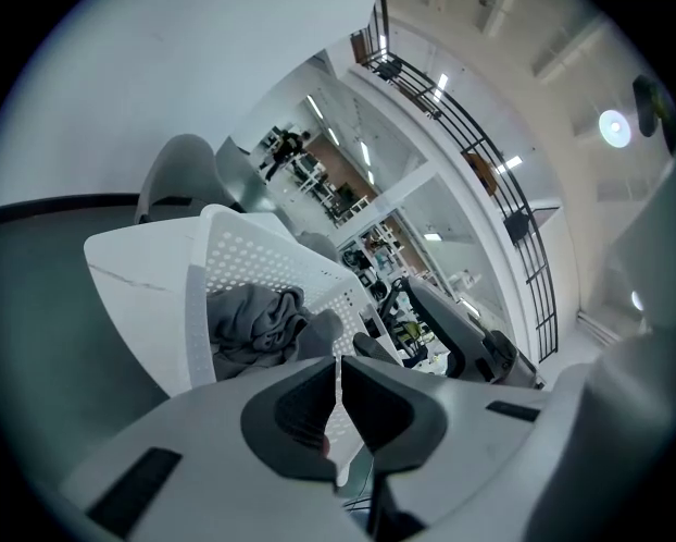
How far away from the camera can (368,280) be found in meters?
2.84

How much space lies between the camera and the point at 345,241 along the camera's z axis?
267.3cm

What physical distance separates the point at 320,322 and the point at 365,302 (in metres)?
0.20

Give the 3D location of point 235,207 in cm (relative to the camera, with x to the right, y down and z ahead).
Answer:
(-53.9, -33.6, 75.5)

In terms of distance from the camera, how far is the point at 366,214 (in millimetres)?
2474

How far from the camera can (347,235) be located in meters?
2.63

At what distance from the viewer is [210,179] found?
23.99 inches

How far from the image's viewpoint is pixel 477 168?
7.114 ft

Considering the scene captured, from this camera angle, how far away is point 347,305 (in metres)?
0.42

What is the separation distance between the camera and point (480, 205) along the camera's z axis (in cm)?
195.7

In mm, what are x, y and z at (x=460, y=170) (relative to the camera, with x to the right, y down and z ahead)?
(1830, -1520, 1913)

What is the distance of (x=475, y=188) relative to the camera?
190.7 cm

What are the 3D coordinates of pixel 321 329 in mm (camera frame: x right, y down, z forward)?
(-25, 87, 236)
